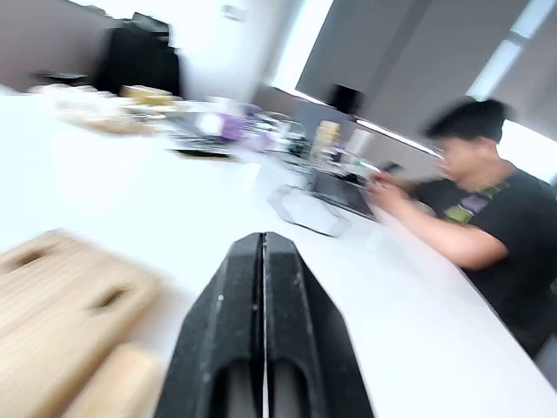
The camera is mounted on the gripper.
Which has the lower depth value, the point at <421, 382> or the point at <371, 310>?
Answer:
the point at <421, 382>
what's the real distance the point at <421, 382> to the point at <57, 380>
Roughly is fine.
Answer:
353 mm
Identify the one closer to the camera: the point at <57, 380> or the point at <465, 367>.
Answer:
the point at <57, 380>
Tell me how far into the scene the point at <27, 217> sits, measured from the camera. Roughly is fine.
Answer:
301 mm
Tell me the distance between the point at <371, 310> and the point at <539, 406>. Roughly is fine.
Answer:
239 mm
